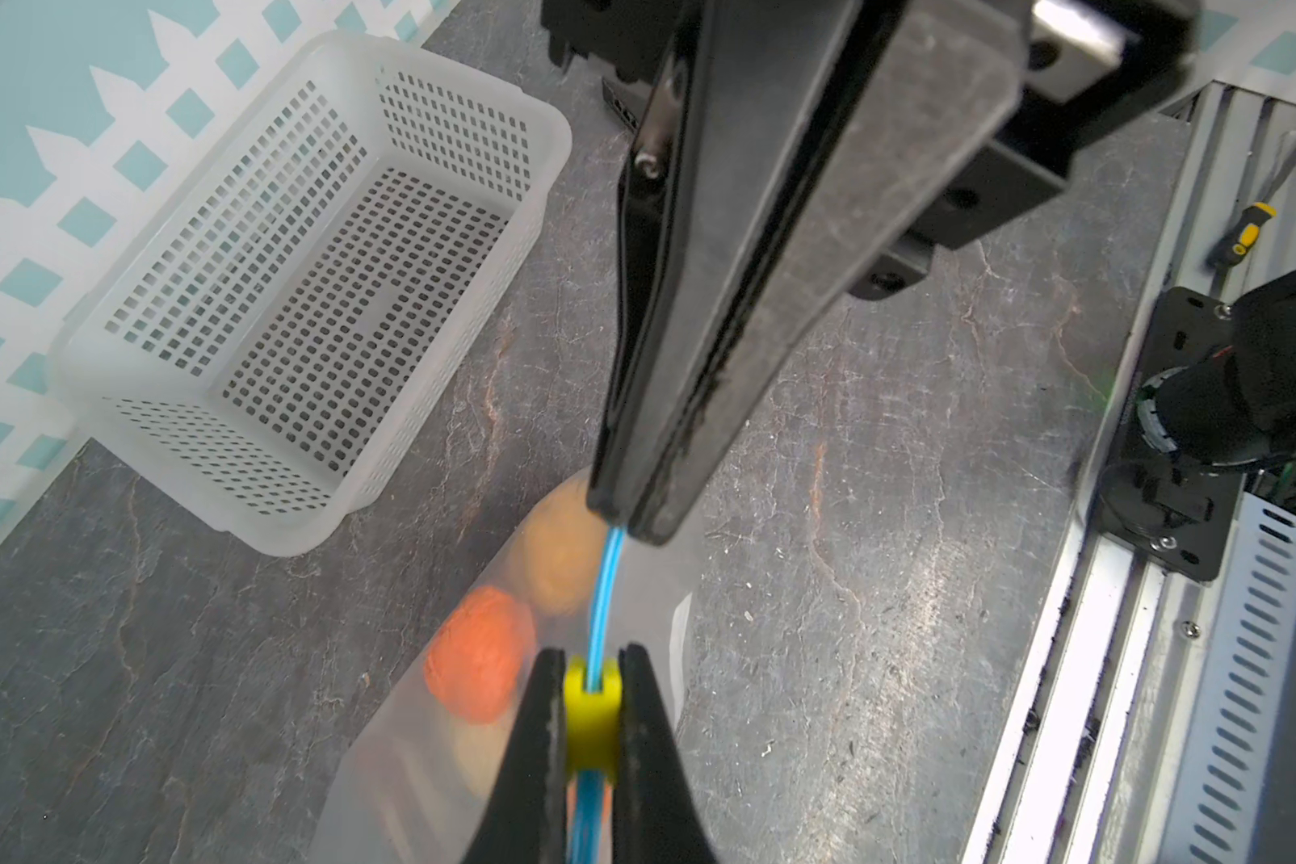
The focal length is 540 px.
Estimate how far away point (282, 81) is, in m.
0.454
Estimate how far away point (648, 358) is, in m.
0.079
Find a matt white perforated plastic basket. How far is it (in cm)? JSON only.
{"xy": [254, 361], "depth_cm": 48.0}
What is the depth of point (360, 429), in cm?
44.9
